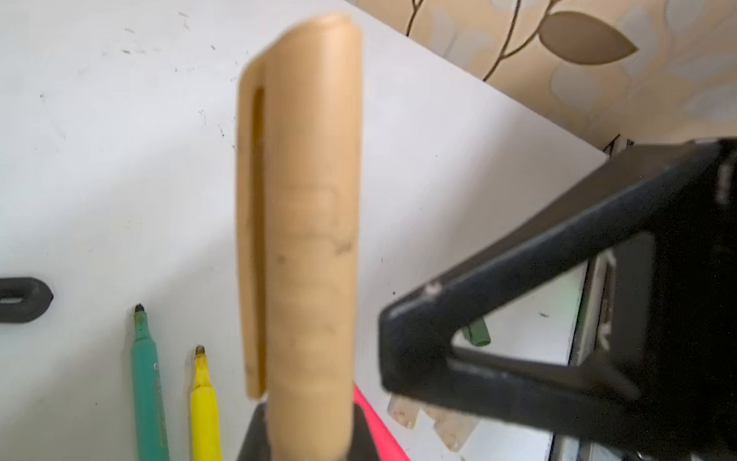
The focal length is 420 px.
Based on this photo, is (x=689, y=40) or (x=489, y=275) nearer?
(x=489, y=275)

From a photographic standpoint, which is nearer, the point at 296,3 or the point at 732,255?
the point at 732,255

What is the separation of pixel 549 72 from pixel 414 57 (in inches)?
7.43

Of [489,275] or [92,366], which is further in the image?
[92,366]

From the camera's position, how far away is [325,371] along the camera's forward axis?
0.06 m

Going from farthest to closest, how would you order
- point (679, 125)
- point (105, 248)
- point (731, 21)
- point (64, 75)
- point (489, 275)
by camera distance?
1. point (679, 125)
2. point (731, 21)
3. point (64, 75)
4. point (105, 248)
5. point (489, 275)

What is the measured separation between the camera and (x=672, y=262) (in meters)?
0.10

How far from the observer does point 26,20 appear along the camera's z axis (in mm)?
366

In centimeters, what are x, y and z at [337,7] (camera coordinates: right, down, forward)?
(-4.6, -29.6, 57.1)

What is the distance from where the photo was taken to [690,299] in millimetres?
103

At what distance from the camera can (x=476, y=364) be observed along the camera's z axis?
3.63 inches

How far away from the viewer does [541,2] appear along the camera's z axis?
55.2 centimetres

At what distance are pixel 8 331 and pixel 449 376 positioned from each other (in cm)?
27.1

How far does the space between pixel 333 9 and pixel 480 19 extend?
20.7 centimetres

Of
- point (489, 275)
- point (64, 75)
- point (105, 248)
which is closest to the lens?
point (489, 275)

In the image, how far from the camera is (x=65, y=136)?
311 mm

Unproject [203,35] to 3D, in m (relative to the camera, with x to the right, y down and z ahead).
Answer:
(-0.190, -0.208, 0.442)

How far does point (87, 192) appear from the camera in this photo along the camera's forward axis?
29.2 cm

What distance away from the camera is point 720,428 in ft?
0.36

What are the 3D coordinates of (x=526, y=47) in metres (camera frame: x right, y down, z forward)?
(0.211, -0.236, 0.591)

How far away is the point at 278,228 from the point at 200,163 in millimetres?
326

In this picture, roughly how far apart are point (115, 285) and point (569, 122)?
1.974 ft

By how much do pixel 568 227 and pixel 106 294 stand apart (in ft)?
0.90
